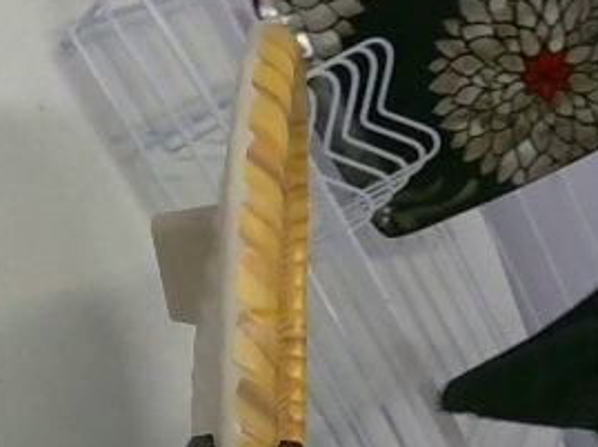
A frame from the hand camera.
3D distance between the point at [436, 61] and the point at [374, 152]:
6.9 cm
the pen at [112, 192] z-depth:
no pen in view
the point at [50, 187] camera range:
42.1 cm
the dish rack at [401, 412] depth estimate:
59.2 cm
